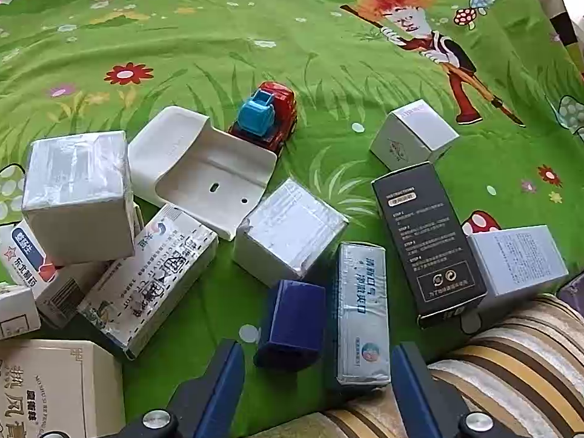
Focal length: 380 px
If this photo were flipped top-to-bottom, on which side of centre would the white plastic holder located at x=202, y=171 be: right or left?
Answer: left
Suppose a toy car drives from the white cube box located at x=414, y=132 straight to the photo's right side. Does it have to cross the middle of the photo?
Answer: no
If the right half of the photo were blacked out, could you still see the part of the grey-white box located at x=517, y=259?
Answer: no
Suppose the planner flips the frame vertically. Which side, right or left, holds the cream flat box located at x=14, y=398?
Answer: left
